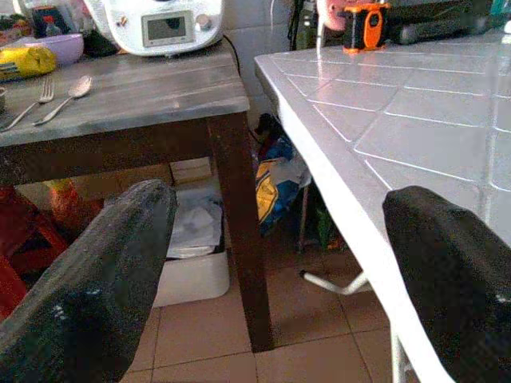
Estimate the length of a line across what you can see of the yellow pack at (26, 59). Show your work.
True size: about 6.2 cm
Endpoints: (26, 47), (28, 76)
Size in pixels = sqrt((28 - 26)^2 + (76 - 47)^2) = 29 px
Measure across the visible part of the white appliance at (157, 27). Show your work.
True size: about 26.4 cm
Endpoints: (109, 27), (221, 27)
Size in pixels = 221 - 109 = 112 px
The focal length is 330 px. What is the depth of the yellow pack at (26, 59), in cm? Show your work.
Distance from the camera = focal length * true size / size in pixels = 330 * 6.2 / 29 = 70.6 cm
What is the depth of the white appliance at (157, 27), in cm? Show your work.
Distance from the camera = focal length * true size / size in pixels = 330 * 26.4 / 112 = 77.8 cm
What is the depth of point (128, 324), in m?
0.069
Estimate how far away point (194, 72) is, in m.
0.636
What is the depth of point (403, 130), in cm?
33.0
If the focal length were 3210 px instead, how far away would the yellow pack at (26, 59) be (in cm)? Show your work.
Distance from the camera = focal length * true size / size in pixels = 3210 * 6.2 / 29 = 686.3 cm
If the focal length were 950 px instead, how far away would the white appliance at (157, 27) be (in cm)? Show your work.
Distance from the camera = focal length * true size / size in pixels = 950 * 26.4 / 112 = 223.9 cm
